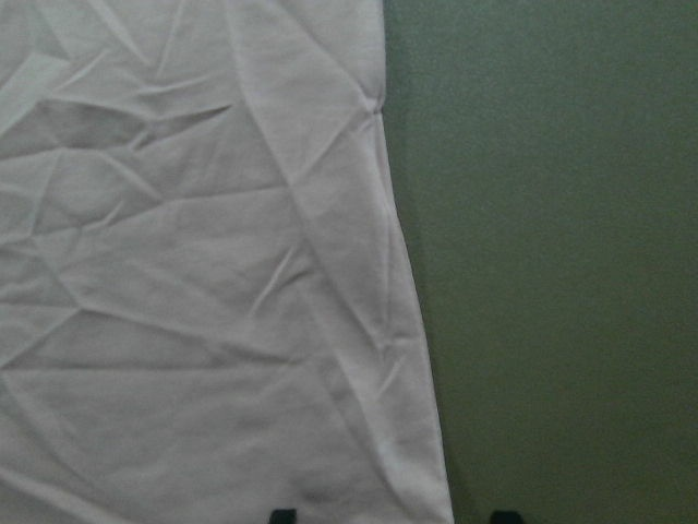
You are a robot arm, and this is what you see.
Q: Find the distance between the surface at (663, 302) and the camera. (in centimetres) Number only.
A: 14.7
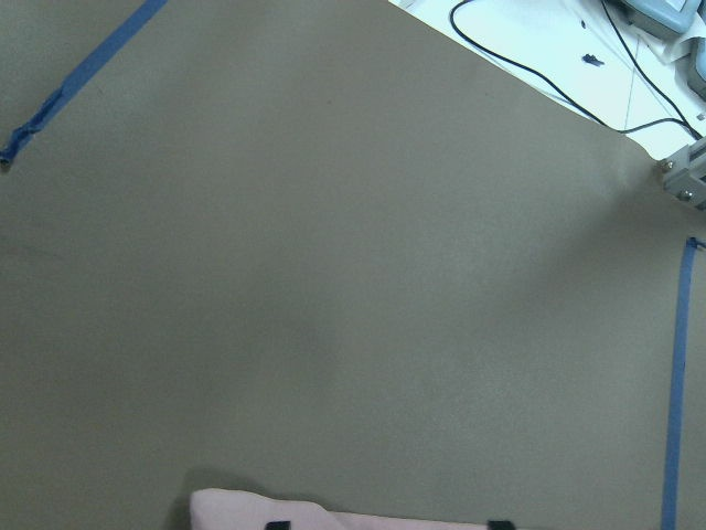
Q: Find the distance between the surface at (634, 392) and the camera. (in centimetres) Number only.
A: 31.2
